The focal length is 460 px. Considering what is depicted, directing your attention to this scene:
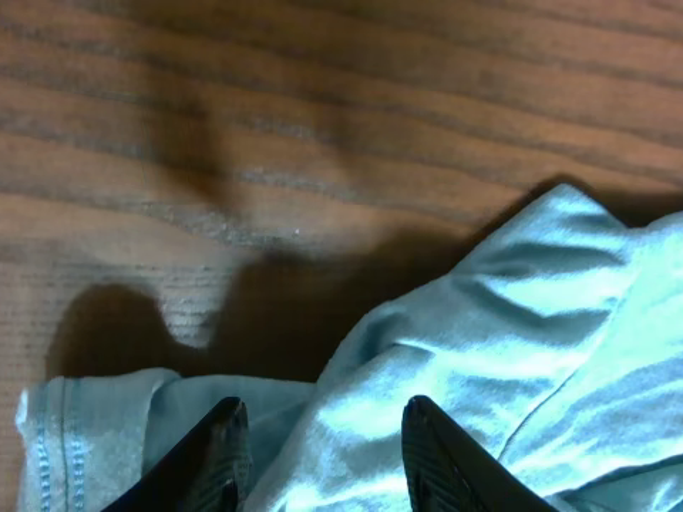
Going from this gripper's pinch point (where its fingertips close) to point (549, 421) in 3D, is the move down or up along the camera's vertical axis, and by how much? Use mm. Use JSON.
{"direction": "down", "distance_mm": 25}

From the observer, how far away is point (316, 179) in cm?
13.1

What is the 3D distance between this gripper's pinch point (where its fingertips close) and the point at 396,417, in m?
0.04

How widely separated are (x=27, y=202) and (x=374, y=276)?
99 mm

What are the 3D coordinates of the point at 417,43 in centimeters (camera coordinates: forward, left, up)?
(12.5, -2.1, 5.8)

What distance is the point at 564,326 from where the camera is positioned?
146 millimetres

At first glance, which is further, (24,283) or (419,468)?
(24,283)

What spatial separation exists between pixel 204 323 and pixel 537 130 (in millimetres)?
117

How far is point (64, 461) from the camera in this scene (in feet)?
0.39

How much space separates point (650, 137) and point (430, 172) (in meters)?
0.07

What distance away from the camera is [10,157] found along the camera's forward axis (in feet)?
0.37

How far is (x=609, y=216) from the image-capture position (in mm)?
149

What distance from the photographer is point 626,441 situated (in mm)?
176

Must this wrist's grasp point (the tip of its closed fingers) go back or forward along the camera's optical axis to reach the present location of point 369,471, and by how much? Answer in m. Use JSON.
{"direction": "forward", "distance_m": 0.036}

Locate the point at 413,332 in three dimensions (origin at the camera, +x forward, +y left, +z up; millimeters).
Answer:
(135, -21, -22)

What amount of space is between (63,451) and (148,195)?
0.07 meters

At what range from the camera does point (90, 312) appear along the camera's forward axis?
0.426ft

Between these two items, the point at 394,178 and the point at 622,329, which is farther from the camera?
the point at 622,329

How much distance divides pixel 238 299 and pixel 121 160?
5.0 cm

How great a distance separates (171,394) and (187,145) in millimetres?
70

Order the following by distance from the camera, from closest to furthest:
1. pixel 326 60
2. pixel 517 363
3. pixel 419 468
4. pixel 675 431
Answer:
pixel 419 468, pixel 326 60, pixel 517 363, pixel 675 431

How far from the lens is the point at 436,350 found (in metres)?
0.14

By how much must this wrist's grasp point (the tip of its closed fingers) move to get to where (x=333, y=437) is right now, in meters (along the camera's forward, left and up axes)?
(0.033, -0.002, -0.017)

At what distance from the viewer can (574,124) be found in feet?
0.47

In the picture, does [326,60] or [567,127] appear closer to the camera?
[326,60]

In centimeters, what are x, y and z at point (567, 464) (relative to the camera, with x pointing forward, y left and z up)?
(17.2, -8.3, -7.7)

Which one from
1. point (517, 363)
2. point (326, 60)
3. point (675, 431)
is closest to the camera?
point (326, 60)
